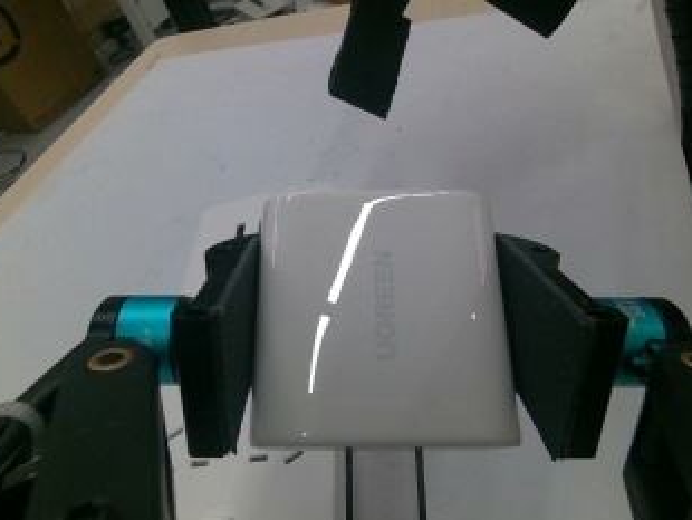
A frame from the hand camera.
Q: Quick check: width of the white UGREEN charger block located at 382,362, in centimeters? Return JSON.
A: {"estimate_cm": 4.0}
